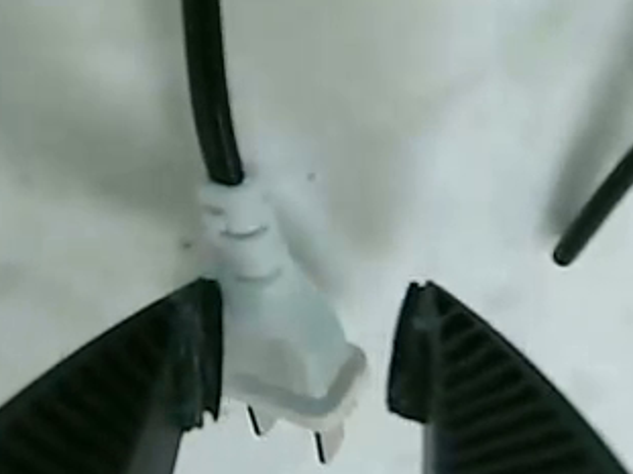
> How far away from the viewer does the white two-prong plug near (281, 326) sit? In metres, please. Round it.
0.13 m from the camera.
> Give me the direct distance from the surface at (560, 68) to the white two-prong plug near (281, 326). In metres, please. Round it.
Roughly 0.05 m.
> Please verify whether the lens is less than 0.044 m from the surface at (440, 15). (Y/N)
N
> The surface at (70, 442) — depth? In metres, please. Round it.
It's 0.10 m away.
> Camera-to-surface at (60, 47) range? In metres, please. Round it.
Roughly 0.11 m.
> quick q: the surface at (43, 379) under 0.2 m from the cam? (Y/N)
Y
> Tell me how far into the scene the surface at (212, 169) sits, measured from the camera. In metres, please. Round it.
0.12 m from the camera.
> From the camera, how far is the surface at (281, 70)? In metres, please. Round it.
It's roughly 0.11 m from the lens.
